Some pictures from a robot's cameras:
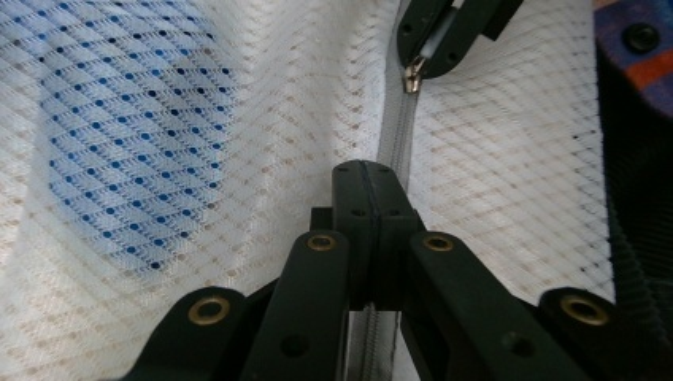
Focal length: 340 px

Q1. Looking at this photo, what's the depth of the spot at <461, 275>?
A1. About 6.2 cm

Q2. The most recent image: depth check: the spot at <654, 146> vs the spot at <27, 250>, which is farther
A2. The spot at <654, 146>

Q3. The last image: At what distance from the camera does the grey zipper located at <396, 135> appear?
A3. About 11.8 cm

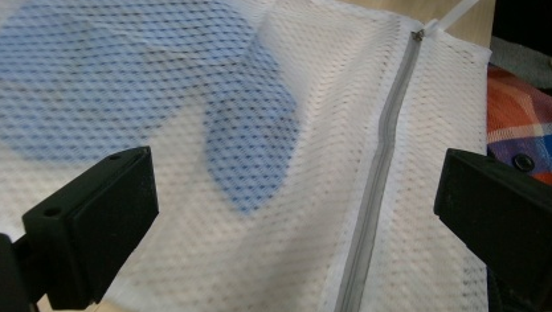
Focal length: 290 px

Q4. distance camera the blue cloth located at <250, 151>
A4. About 17.7 cm

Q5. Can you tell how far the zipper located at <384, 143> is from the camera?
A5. About 19.6 cm

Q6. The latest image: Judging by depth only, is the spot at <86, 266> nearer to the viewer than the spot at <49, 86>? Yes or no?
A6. Yes

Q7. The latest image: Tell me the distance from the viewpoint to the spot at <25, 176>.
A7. About 15.7 cm

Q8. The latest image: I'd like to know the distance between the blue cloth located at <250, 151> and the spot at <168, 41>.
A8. About 8.8 cm

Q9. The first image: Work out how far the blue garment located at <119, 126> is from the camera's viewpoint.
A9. About 10.4 cm

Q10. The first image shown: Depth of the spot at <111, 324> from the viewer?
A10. About 9.6 cm

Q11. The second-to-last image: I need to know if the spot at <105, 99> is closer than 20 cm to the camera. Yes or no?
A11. Yes

